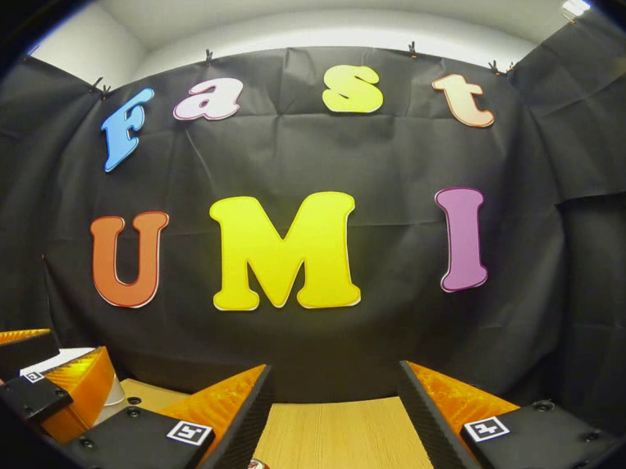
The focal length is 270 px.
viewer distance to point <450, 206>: 0.628 m
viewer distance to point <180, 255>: 0.605 m
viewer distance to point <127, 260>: 0.590 m
